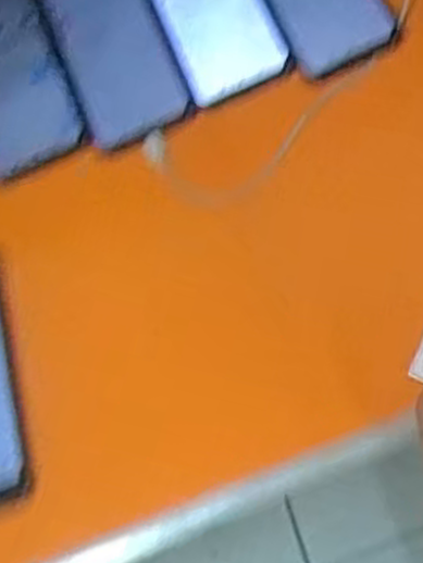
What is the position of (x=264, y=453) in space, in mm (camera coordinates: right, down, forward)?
(37, 113, 617)

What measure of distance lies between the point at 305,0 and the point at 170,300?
239 mm

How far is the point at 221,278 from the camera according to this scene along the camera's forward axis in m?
0.624

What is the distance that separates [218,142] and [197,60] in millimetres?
72

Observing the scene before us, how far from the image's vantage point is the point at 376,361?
0.618 metres

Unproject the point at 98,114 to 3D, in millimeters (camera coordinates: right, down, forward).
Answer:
(-86, -126, 657)

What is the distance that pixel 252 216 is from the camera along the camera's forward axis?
0.623 m

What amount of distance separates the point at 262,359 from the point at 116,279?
0.384 feet

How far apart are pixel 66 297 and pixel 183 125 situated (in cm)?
14.6

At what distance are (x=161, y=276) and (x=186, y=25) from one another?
7.63 inches

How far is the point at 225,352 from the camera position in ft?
2.036

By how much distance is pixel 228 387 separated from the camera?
24.27 inches

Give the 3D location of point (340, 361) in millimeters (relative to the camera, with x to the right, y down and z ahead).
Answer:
(91, 55, 619)

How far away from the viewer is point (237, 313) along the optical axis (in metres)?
0.623

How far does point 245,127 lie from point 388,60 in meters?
0.116

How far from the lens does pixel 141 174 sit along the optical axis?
0.634 m

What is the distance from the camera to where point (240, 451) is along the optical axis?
0.616 meters

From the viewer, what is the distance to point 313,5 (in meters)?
0.615
